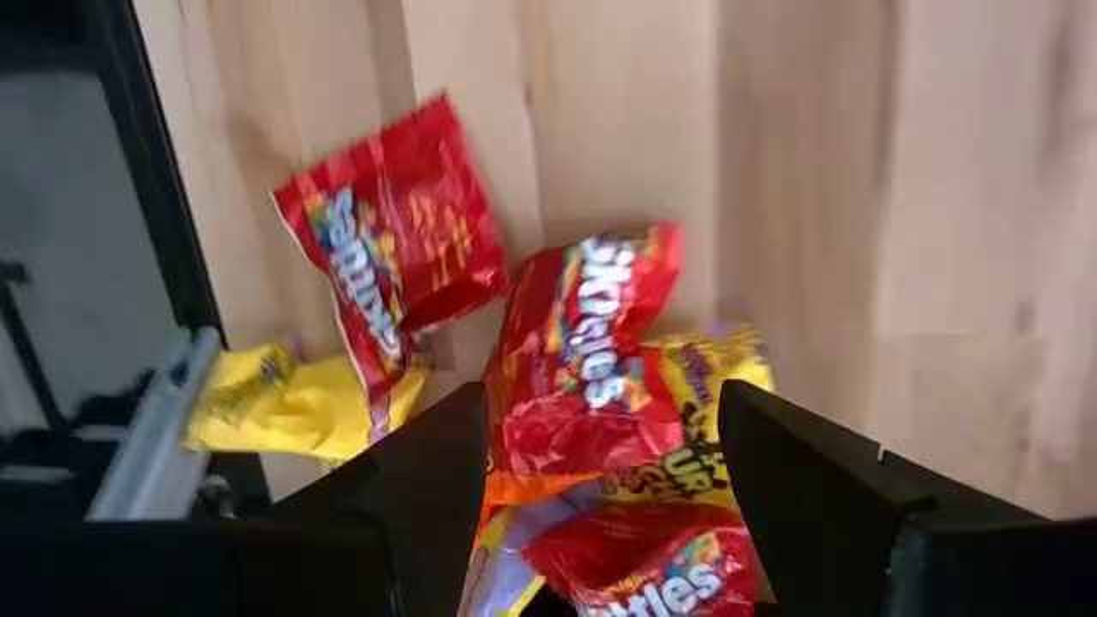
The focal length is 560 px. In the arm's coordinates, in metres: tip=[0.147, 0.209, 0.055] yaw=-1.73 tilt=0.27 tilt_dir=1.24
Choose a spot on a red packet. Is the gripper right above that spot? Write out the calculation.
Red packet: at (583, 371)
Going straight down, the gripper lands at: (645, 322)
Gap right in the image ≈ -0.014 m
Gap up in the image ≈ -0.011 m
Image right, in the arm's axes = (cos(yaw), sin(yaw)) = (cos(-1.73), sin(-1.73)) = (-0.159, -0.987)
Image up, in the arm's axes = (-sin(yaw), cos(yaw)) = (0.987, -0.159)
Move = gap right × image right + gap up × image up = -0.014 × (-0.159, -0.987) + (-0.011) × (0.987, -0.159) = (-0.009, 0.016) m
Goal = tip + move = (0.147, 0.209) + (-0.009, 0.016) = (0.138, 0.225) m
Distance to move = √((-0.009)² + 0.016²) = 0.018 m
Lined up (within 0.02 m)? 0.018 < 0.02, so yes
